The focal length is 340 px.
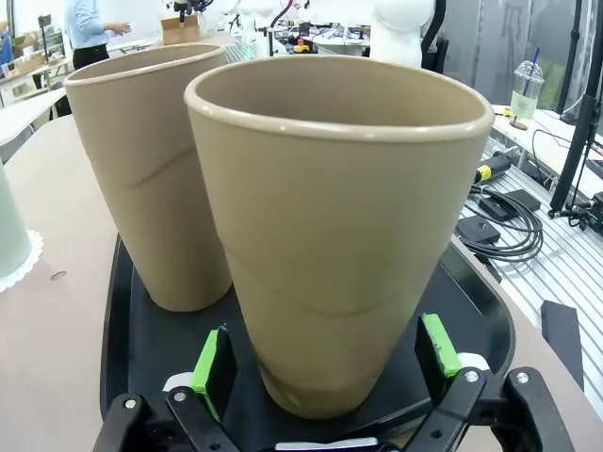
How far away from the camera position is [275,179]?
67 mm

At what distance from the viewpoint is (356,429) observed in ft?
0.512

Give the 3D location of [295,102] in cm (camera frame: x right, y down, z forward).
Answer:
(-0.3, -5.0, 12.7)

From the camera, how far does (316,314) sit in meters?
0.094

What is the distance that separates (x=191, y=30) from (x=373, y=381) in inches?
90.54

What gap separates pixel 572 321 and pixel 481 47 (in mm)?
3515

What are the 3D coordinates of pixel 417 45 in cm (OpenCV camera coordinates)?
(22.9, -36.8, 58.9)

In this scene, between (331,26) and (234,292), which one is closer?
(234,292)

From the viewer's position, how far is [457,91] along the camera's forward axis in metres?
0.095

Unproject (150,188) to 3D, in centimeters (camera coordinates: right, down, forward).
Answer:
(-7.4, -1.9, 15.2)

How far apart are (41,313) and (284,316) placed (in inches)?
9.10

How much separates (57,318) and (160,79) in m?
0.201

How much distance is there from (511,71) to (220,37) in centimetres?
266.6

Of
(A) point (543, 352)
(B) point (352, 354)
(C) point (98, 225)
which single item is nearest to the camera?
(B) point (352, 354)

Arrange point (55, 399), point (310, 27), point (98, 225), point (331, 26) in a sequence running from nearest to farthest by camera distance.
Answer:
point (55, 399), point (98, 225), point (331, 26), point (310, 27)

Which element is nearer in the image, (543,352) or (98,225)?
(543,352)

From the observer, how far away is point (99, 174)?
149mm

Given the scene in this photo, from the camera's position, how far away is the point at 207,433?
73mm

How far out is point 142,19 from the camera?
3608 mm

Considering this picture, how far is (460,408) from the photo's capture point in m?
0.073

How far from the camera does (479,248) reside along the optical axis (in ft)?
1.526

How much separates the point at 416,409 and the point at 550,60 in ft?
10.684
